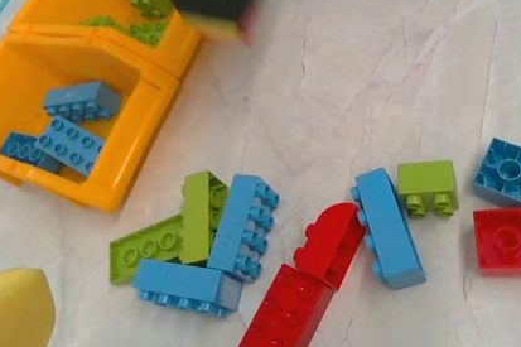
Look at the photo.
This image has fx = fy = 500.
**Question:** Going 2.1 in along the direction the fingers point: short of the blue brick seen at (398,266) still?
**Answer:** yes

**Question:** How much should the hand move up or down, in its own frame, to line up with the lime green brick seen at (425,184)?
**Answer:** 9.2 cm down

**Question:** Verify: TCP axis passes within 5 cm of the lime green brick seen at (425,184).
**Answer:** no

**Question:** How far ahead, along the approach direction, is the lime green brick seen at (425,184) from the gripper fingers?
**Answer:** roughly 16.7 cm

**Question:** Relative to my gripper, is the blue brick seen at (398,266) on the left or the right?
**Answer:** right

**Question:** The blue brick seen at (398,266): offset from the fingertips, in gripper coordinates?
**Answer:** 5.5 cm right, 12.1 cm down, 13.3 cm forward

